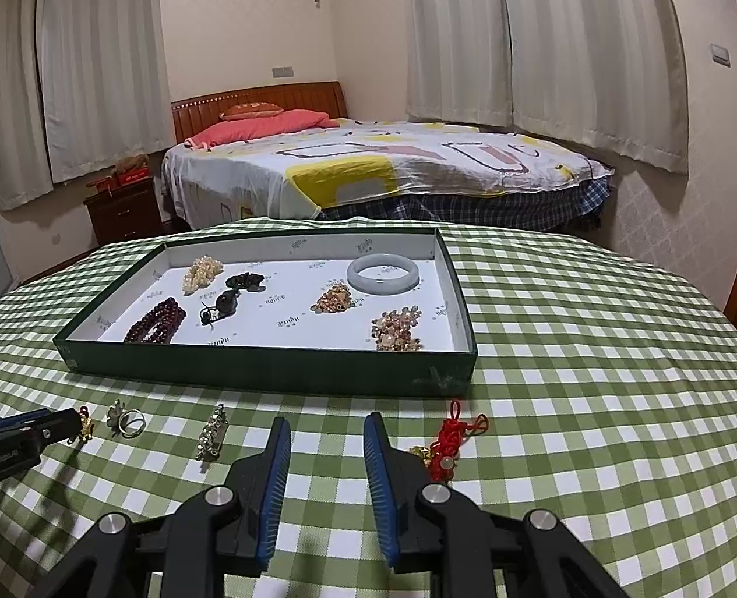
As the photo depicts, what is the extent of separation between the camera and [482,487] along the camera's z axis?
0.155 m

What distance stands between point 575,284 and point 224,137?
2092 mm

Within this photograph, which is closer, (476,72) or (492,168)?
(492,168)

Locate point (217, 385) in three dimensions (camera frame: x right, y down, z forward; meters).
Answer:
(-0.101, 0.057, 0.220)

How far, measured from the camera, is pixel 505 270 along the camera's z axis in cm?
36.8

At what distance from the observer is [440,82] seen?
179.6 cm

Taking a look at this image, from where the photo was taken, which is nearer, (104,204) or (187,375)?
(187,375)

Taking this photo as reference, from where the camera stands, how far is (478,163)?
886 mm

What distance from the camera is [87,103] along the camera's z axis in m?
1.529

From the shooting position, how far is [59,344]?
0.701 feet

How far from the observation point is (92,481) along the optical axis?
144 mm

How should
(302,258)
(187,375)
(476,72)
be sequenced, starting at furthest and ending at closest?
(476,72)
(302,258)
(187,375)

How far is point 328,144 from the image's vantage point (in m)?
0.919

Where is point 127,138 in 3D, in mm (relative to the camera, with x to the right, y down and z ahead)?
(-1561, -1155, 1828)

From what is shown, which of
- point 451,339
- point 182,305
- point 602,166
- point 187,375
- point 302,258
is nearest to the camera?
point 187,375

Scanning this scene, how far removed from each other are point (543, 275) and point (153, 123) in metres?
2.505

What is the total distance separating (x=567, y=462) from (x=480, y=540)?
0.141 m

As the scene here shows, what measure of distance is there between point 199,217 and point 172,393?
4.229ft

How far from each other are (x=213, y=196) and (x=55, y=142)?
68.26 inches

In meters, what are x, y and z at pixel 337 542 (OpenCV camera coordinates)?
(-0.011, 0.108, 0.132)

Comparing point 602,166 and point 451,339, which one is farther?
point 602,166

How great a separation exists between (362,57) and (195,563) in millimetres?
3004

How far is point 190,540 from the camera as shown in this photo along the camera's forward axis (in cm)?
5.3
